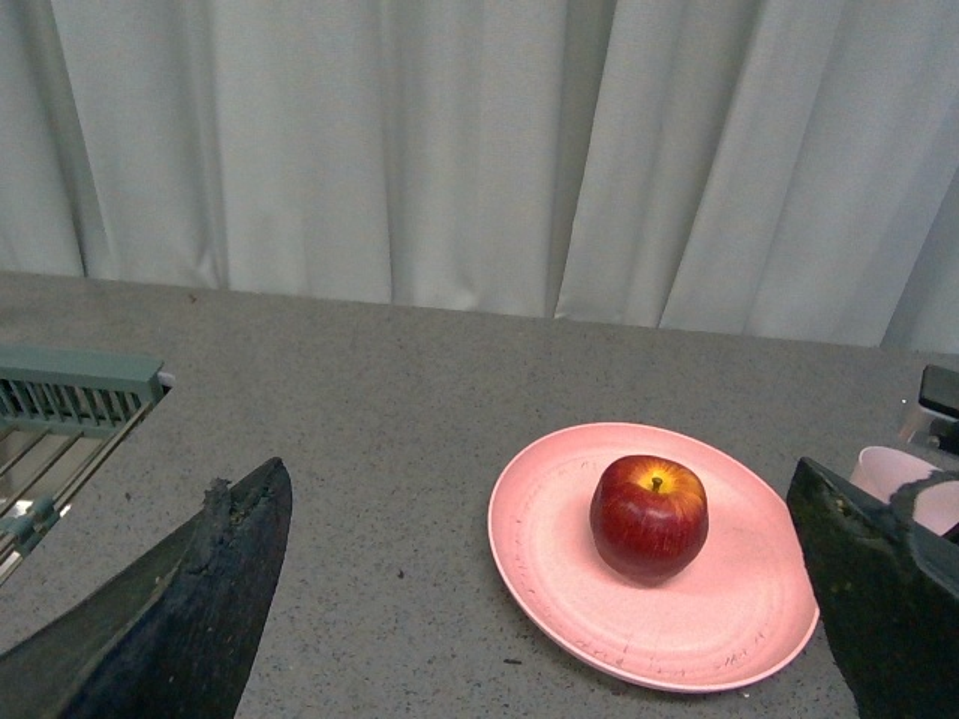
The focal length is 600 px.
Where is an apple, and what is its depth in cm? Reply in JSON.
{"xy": [648, 508], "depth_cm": 37.2}
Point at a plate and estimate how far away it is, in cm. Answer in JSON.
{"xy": [730, 620], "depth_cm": 38.8}
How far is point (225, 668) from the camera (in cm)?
7.9
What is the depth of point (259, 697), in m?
0.337
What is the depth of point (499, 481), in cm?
44.5
